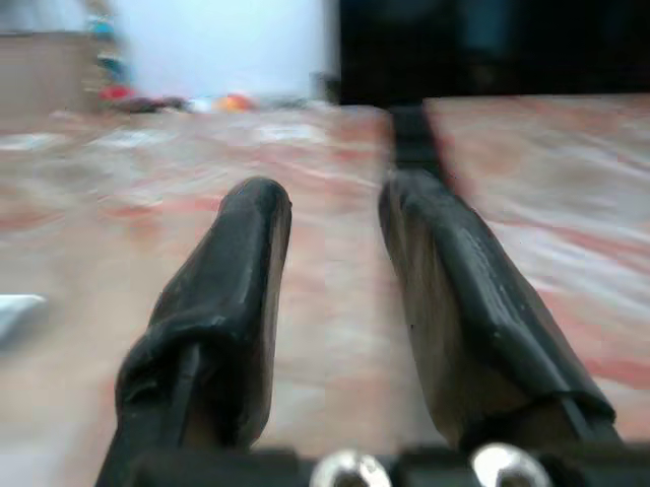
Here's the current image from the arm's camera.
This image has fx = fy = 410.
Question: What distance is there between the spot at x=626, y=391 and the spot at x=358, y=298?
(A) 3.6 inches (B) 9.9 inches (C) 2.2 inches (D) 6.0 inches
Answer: (D) 6.0 inches

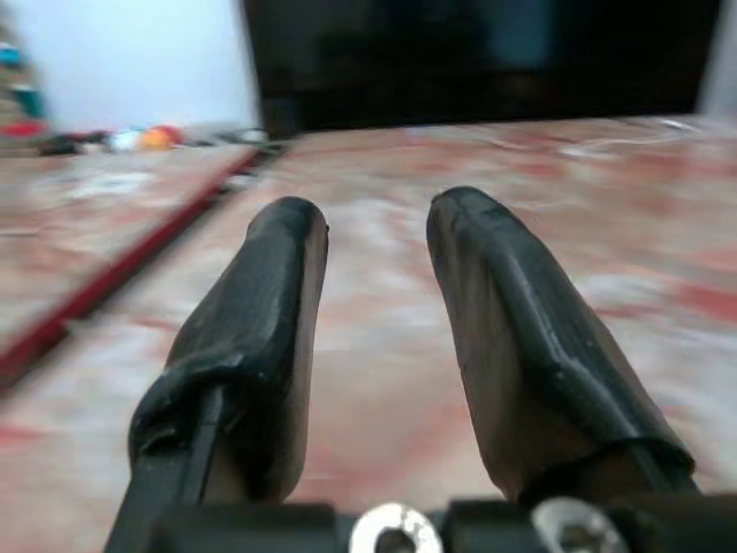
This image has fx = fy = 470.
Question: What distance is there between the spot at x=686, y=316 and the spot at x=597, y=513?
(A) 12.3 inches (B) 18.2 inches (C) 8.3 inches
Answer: (A) 12.3 inches

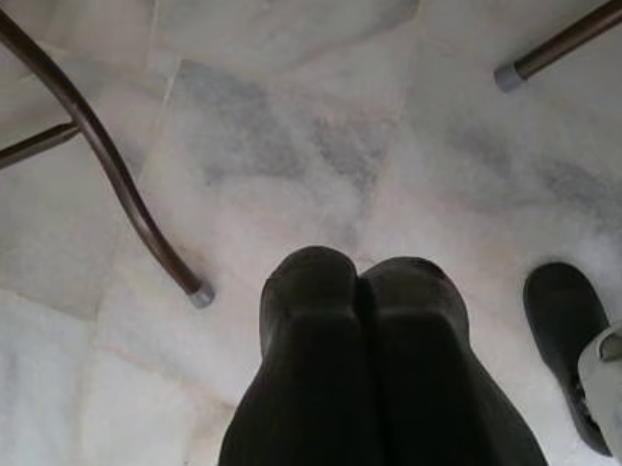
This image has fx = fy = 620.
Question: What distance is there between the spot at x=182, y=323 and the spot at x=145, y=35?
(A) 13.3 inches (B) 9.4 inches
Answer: (A) 13.3 inches

